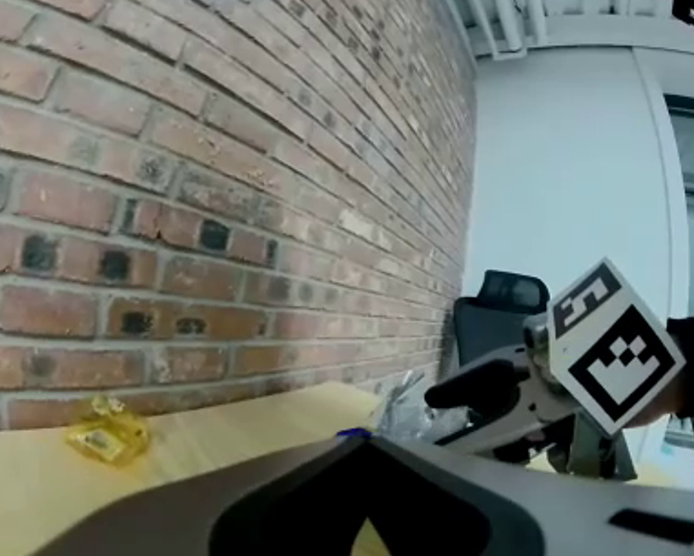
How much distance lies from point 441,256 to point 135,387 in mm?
1071

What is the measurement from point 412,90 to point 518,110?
106.5 cm

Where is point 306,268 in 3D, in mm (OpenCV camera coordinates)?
(-75, -17, 509)

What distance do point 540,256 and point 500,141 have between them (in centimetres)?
72.4

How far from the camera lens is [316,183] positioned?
509 millimetres

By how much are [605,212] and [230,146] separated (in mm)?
1579

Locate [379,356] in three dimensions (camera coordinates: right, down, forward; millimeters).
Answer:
(92, 221, 752)

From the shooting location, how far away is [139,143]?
271mm

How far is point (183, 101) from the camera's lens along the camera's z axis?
11.92 inches

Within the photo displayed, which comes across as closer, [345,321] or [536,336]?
[536,336]

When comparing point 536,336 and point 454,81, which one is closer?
point 536,336

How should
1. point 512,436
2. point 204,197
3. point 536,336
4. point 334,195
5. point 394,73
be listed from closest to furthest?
point 512,436 → point 536,336 → point 204,197 → point 334,195 → point 394,73

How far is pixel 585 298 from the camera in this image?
14.4 cm

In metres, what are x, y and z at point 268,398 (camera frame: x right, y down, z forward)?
(-0.132, 0.198, 0.424)

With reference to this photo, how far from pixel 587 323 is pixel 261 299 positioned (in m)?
0.41

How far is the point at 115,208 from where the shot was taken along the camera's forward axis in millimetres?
260

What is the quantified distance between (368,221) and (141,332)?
51.8 centimetres

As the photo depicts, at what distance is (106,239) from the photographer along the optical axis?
0.835 feet

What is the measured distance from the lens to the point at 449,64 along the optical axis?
1.08 meters

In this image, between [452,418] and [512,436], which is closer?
[512,436]

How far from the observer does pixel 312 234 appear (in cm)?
51.3

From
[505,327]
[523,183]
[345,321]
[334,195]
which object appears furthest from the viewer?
[523,183]

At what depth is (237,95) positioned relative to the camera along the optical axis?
363 millimetres
